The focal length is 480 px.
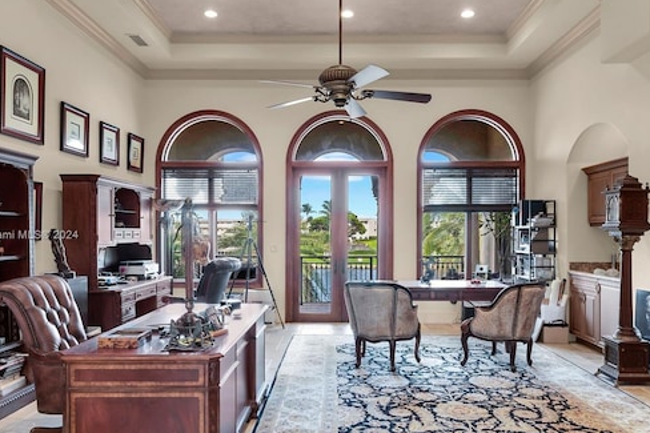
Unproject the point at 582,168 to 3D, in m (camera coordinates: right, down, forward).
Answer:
(3.42, -0.63, 6.28)

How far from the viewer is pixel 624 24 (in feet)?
14.9

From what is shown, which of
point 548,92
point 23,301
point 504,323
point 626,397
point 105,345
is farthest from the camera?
point 548,92

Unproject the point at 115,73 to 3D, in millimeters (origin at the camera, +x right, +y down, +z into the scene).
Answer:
(-2848, -1930, 6621)

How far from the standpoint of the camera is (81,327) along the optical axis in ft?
11.8

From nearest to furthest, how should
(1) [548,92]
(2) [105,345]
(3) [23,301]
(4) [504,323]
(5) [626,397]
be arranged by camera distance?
(2) [105,345] → (3) [23,301] → (5) [626,397] → (4) [504,323] → (1) [548,92]

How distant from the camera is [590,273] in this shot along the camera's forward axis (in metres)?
5.97

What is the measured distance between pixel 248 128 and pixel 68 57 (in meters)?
2.72

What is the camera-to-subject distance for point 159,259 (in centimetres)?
760

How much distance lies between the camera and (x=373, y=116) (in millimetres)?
7506

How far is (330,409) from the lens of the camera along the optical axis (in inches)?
151

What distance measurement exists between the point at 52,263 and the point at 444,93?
19.2 feet

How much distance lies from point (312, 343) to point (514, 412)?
2.97 meters

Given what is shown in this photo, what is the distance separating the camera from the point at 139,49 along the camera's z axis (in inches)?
266

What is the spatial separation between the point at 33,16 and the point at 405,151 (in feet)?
16.4

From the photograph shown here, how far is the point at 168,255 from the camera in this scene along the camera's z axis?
7.72 m

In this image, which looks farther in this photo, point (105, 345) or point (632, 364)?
point (632, 364)

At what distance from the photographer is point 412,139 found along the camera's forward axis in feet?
24.6

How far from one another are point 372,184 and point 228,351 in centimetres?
529

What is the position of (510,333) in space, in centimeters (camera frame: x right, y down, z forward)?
(194, 122, 488)

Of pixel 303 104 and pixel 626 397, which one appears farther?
pixel 303 104

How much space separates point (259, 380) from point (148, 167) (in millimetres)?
4817
